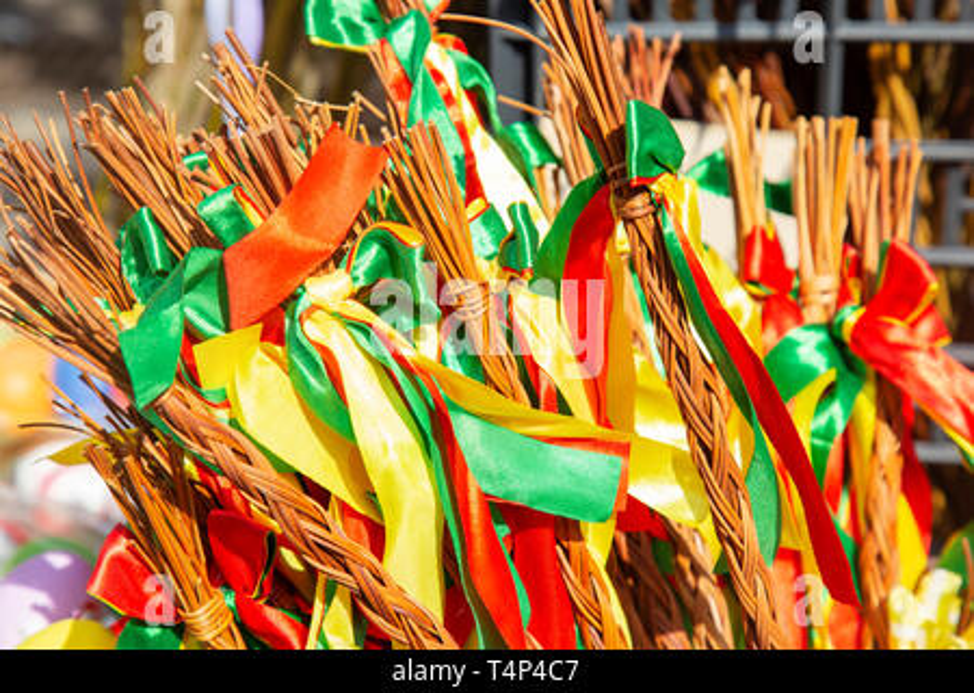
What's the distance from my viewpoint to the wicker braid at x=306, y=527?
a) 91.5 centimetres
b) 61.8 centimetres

b)

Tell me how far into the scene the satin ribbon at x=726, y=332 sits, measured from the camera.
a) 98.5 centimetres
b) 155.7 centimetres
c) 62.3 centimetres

c)

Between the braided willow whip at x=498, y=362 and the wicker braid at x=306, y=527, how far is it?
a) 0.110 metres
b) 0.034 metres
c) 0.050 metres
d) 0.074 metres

a)

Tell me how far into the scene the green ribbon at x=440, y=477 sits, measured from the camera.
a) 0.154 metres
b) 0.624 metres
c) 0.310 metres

b)

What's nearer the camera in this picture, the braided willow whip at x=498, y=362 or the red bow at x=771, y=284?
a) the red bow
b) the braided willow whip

b)

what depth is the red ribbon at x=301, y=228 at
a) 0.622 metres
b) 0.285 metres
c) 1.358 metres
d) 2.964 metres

a)

